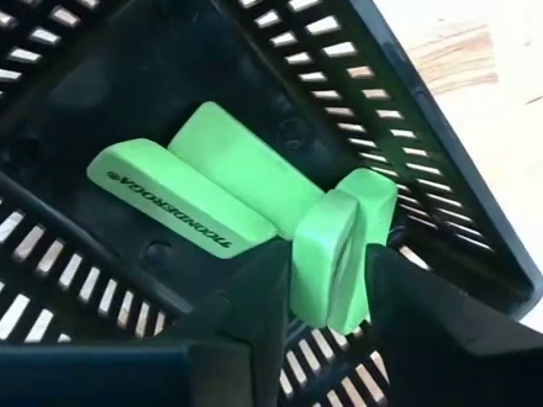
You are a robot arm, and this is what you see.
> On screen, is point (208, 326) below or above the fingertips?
below
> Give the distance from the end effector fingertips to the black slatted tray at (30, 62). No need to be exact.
around 9 cm
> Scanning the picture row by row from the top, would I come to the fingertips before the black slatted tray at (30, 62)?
no
